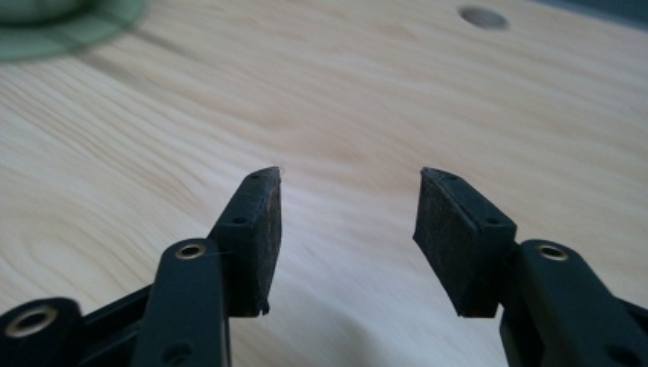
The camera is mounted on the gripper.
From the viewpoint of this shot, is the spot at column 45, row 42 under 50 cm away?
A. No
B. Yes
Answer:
B
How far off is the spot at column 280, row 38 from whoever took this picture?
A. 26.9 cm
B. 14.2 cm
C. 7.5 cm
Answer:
A
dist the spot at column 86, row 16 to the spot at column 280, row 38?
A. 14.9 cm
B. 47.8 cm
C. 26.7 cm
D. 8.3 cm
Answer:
A
